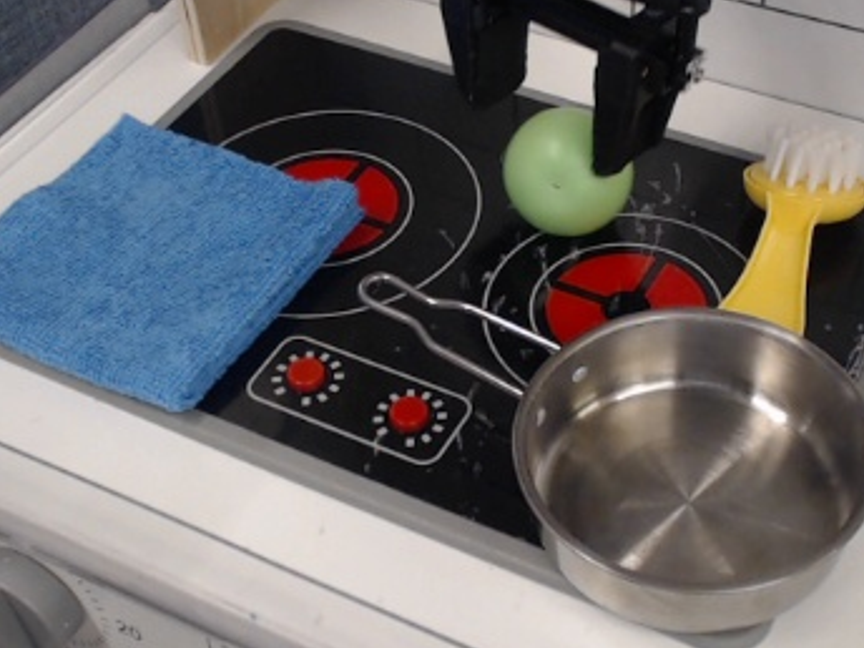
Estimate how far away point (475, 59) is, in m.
0.49
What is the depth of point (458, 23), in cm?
48.7
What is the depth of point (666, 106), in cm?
47.6
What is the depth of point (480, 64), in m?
0.50
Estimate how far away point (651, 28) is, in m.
0.44
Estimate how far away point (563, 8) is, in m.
0.46
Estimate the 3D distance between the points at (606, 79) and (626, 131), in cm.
1.8
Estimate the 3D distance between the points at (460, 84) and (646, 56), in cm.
8.3
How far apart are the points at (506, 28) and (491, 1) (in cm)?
1.5
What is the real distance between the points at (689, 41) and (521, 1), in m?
0.06
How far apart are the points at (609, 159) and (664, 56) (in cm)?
4.1
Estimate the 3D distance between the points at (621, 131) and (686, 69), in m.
0.03
